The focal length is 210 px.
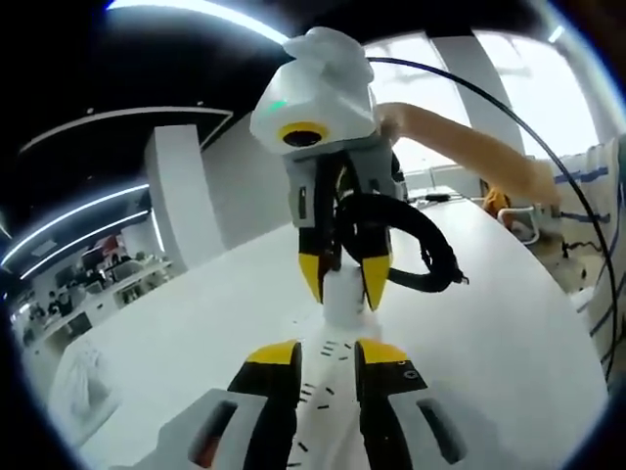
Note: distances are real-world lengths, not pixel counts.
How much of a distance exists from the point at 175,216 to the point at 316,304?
2619mm

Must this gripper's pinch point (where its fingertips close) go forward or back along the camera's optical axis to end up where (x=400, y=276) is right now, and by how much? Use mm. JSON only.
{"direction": "forward", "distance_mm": 38}

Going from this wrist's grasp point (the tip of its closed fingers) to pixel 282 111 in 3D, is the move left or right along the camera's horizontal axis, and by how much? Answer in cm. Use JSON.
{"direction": "left", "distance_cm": 2.1}

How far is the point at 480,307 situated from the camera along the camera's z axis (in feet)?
0.547

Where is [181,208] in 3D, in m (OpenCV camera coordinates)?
(-1.806, -0.496, 2.163)

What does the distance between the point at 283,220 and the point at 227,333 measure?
268.6 cm

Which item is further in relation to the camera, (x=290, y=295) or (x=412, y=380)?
(x=290, y=295)

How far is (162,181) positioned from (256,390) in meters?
2.850

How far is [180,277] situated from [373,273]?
0.893 m

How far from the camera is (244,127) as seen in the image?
2611 mm

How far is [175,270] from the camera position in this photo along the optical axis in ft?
7.803

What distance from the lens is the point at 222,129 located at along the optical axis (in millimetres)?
2764

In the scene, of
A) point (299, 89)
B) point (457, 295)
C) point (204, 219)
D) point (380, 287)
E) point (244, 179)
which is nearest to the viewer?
point (299, 89)

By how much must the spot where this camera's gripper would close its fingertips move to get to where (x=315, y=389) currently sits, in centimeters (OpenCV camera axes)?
(-0.3, 5.6, 0.5)

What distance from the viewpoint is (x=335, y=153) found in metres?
0.167

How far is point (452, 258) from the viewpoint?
0.123 m

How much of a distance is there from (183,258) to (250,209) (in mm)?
1318

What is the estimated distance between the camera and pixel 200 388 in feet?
0.508

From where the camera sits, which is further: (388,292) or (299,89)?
(388,292)

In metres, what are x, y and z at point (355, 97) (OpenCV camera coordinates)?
(0.020, -0.090, 0.100)

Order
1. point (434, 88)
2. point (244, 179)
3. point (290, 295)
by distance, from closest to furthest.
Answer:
point (290, 295) < point (434, 88) < point (244, 179)

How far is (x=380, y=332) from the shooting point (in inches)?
7.72

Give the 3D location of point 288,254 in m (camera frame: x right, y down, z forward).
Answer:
(-0.104, 0.021, 0.614)

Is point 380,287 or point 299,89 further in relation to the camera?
point 380,287

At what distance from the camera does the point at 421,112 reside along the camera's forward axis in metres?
0.171

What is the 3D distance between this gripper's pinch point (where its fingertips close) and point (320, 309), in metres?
0.150

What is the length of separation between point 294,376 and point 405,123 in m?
0.229
